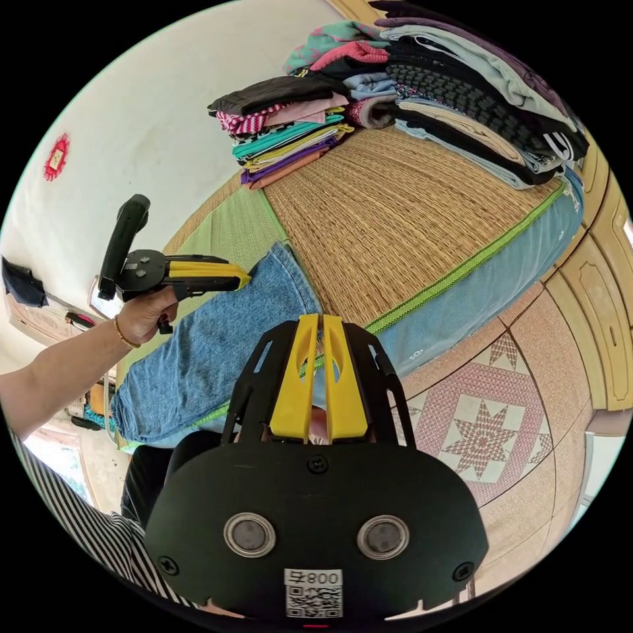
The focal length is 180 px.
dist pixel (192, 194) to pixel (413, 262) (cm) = 116.5
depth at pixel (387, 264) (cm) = 24.0
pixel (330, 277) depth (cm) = 27.8
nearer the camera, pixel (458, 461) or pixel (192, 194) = pixel (458, 461)
